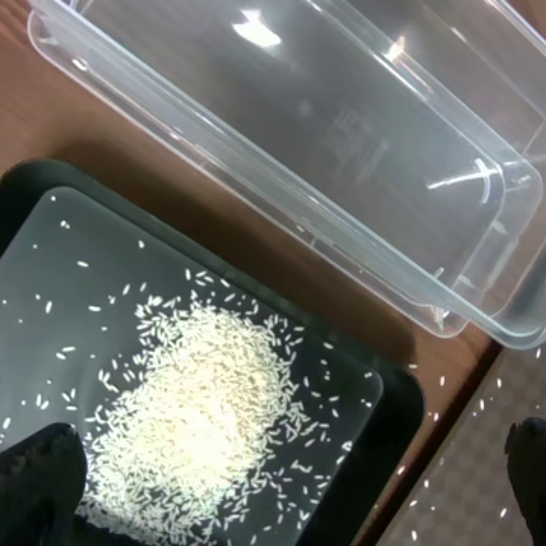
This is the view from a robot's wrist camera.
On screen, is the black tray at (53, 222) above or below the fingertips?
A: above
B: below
A

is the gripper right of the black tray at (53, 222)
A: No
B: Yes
B

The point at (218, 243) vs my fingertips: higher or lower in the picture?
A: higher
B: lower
A

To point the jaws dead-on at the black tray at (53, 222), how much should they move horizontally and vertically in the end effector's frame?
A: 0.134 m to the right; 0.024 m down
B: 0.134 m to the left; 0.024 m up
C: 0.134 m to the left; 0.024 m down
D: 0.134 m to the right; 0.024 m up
C

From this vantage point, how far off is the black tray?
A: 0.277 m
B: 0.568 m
A

